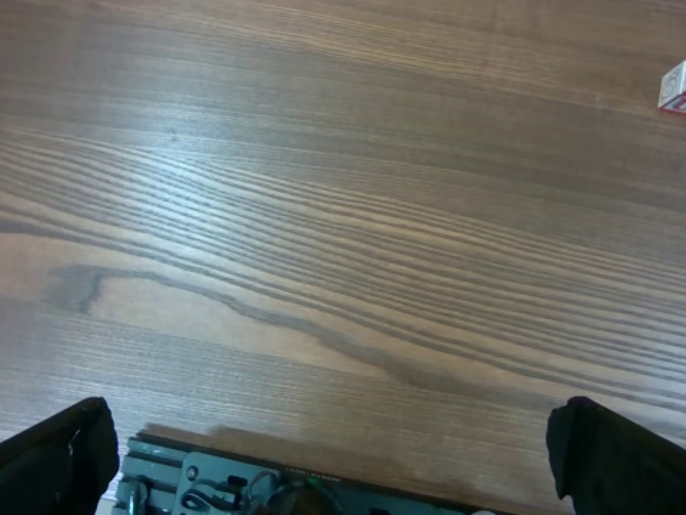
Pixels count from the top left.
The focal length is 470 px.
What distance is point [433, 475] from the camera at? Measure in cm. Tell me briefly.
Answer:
Maybe 37.8 centimeters.
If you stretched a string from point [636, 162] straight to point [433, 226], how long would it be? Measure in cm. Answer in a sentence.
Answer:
They're about 18.5 centimeters apart.
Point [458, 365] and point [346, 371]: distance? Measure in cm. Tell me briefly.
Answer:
Close to 9.3 centimeters.
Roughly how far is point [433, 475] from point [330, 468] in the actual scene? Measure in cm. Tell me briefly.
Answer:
~8.5 centimeters
